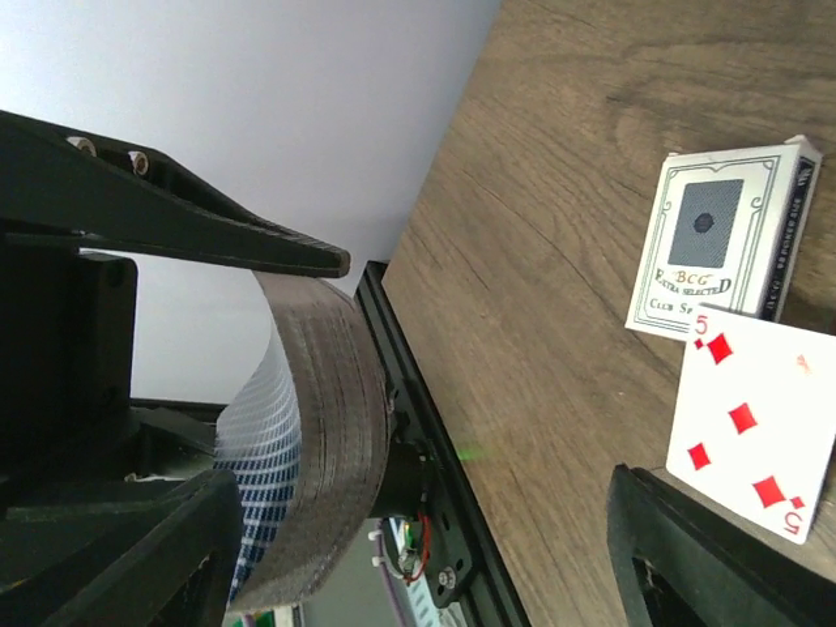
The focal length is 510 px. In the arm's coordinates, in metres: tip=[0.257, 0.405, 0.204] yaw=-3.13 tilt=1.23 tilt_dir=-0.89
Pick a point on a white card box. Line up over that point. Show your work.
White card box: at (729, 208)
Where the gripper would land: (423, 497)
Offset right in the image ≈ -0.011 m (as if seen from straight overhead; perspective puts the point's pixel right of the landing spot)
Offset up in the image ≈ 0.126 m
Image right, in the arm's axes = (cos(yaw), sin(yaw)) = (cos(-3.13), sin(-3.13)) = (-1.000, -0.012)
Image up, in the arm's axes = (-sin(yaw), cos(yaw)) = (0.012, -1.000)
Move = offset right × image right + offset up × image up = -0.011 × (-1.000, -0.012) + 0.126 × (0.012, -1.000) = (0.013, -0.126) m
New position = tip + move = (0.257, 0.405) + (0.013, -0.126) = (0.270, 0.279) m
Length of the move = √(0.013² + (-0.126)²) = 0.127 m
Lined up before moving (within 0.02 m)? 0.127 ≥ 0.02, so no
